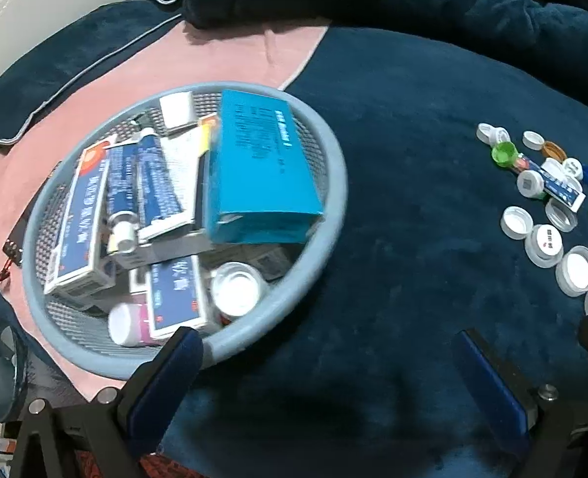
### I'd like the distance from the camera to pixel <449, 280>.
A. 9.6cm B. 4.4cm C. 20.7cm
C

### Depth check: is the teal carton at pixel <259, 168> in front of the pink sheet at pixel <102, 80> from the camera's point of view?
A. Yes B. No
A

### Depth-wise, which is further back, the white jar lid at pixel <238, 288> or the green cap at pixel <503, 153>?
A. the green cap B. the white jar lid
A

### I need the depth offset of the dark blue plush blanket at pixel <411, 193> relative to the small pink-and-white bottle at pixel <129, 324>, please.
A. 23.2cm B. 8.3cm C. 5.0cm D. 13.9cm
B

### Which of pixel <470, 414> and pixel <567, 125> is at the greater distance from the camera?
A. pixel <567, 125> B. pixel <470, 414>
A

